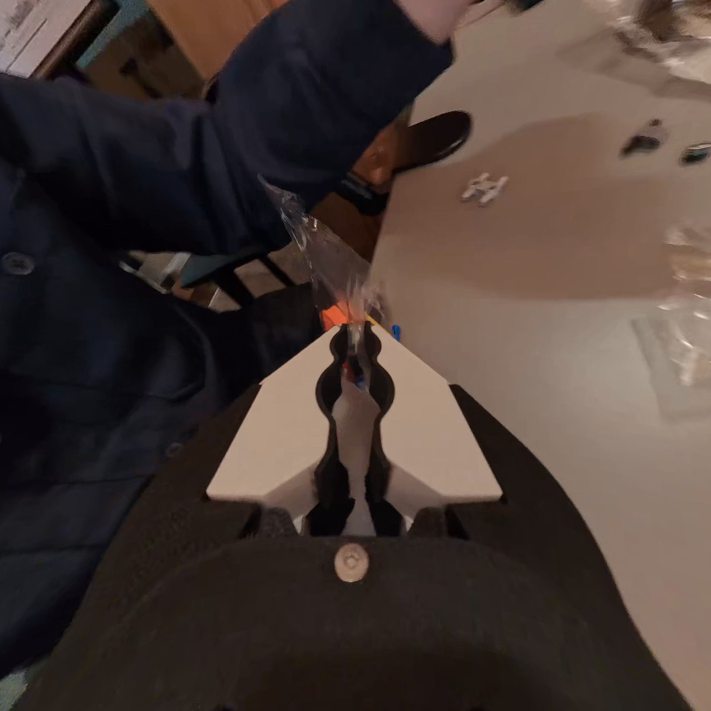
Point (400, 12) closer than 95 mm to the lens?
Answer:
no
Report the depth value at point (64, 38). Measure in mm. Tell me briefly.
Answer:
The depth of point (64, 38) is 444 mm.
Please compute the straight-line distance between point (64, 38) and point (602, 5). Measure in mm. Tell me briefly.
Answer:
Point (64, 38) and point (602, 5) are 688 mm apart.
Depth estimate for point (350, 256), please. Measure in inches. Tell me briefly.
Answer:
Measured from the camera, point (350, 256) is 6.0 in away.
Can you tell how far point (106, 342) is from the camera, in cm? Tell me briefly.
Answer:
The distance from the camera to point (106, 342) is 21.0 cm.
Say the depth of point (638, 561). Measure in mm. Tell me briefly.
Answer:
The depth of point (638, 561) is 111 mm.
